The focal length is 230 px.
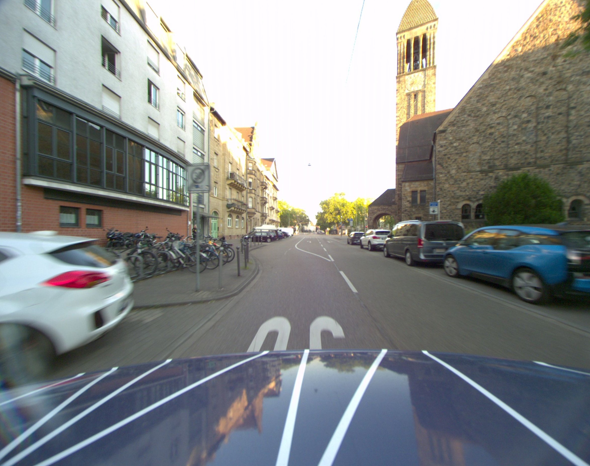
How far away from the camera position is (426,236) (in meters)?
8.15

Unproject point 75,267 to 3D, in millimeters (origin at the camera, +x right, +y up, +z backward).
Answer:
(-2618, -408, -2899)

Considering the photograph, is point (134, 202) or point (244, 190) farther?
point (244, 190)

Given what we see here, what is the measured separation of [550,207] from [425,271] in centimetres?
1511

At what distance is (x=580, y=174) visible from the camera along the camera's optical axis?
52.6 feet

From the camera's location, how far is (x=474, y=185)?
1922cm

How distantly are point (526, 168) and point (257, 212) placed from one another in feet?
139

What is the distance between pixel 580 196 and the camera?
16.0m

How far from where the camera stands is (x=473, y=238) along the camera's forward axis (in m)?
5.93

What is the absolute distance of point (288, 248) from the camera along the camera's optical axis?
21.4 meters

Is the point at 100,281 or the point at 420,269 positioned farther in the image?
the point at 420,269

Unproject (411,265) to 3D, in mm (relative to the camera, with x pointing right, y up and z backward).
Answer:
(4583, -1268, -8743)

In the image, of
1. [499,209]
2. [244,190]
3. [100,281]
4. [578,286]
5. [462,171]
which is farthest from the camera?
[244,190]

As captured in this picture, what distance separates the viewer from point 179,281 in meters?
6.96

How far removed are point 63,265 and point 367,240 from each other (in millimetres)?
16439

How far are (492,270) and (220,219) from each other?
29.1 metres

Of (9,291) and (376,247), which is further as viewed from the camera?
(376,247)

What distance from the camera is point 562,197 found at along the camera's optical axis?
49.5ft

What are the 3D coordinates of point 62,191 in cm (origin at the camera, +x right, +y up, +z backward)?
(-1060, 189, -1116)

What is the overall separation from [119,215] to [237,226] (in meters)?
22.0

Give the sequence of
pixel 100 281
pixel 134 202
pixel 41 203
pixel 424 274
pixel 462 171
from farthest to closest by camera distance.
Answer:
1. pixel 462 171
2. pixel 134 202
3. pixel 41 203
4. pixel 424 274
5. pixel 100 281

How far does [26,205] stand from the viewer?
10.3 metres

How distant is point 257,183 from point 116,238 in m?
37.5
